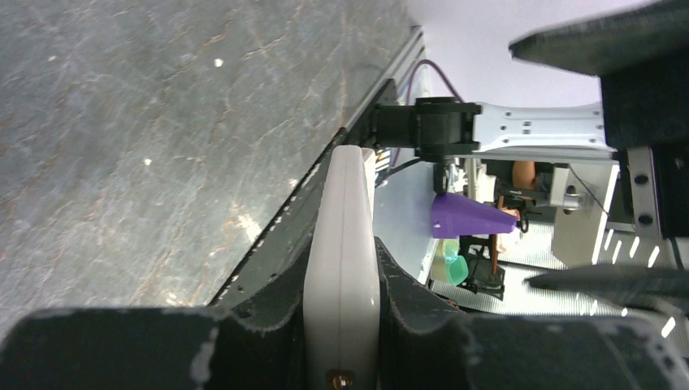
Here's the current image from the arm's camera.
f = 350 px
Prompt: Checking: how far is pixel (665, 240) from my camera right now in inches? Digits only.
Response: 6.6

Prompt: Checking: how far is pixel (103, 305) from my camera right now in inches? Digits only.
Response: 8.5

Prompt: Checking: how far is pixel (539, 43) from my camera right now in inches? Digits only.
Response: 5.2

